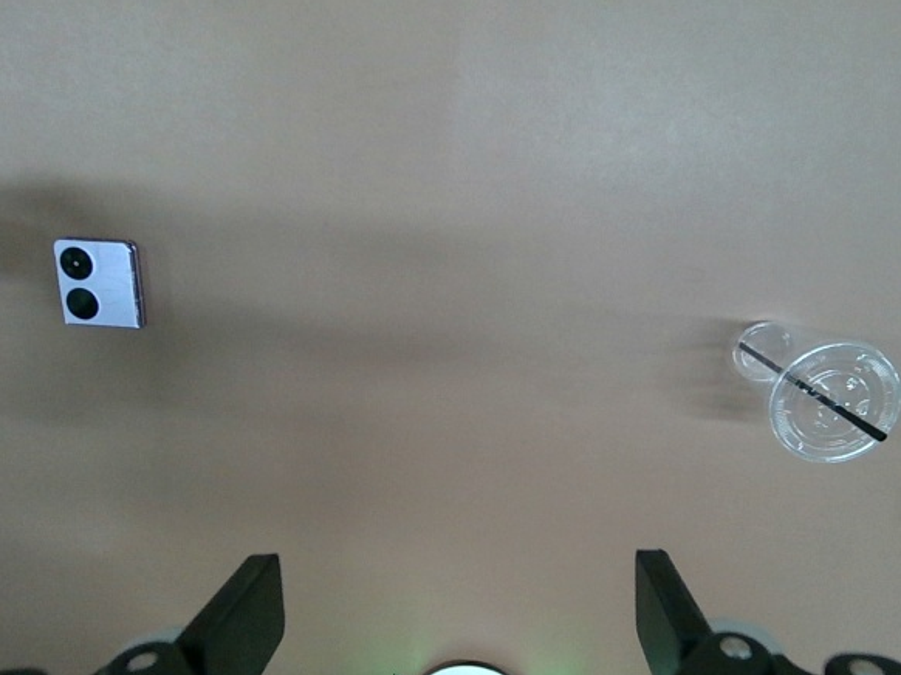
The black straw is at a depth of 47.3 cm.
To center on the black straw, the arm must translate right.
